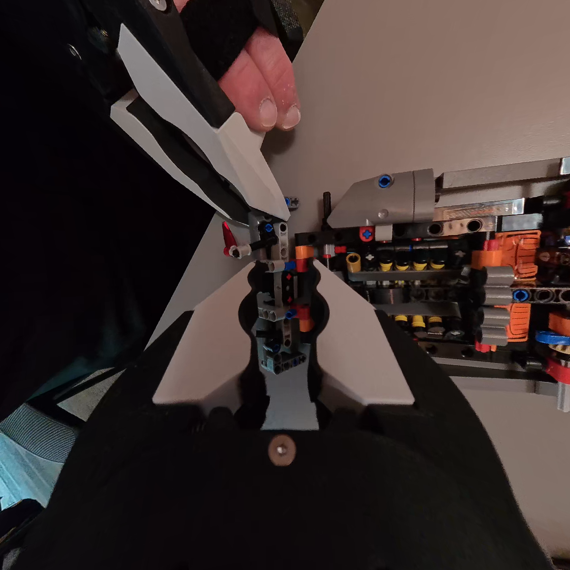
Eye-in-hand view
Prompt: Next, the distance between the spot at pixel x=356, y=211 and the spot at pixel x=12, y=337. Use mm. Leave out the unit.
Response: 265

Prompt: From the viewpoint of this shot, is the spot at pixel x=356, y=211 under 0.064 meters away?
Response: Nope.

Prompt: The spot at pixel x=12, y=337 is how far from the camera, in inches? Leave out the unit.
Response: 7.3

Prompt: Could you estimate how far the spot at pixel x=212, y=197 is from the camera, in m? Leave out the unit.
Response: 0.150

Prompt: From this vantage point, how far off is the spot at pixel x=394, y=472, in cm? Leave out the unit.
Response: 4.6

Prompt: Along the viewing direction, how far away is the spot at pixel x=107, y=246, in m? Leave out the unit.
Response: 0.227

